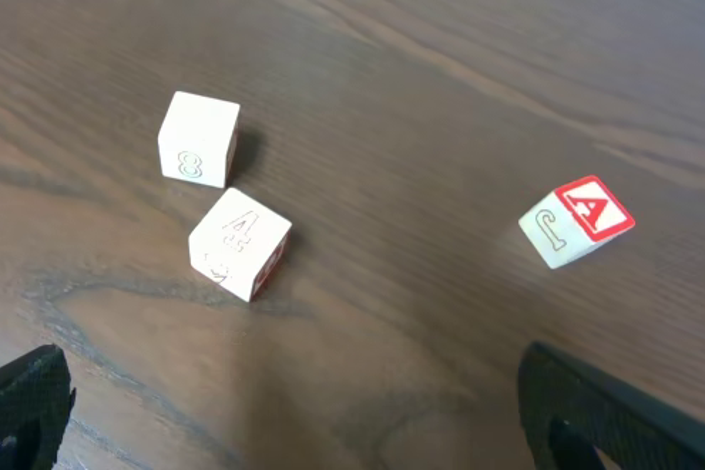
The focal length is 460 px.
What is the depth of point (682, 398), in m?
0.202
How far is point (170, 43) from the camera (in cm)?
26.7
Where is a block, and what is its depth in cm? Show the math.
Pixel: (576, 220)
Edge pixels: (556, 188), (592, 250)
Size in the image = √((592 − 556)² + (250 − 188)²) = 72 px
Actual size ≈ 3.1 cm
Distance = focal length × actual size / size in the image = 460 × 3.1 / 72 = 19.8 cm
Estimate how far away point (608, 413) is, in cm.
6.8
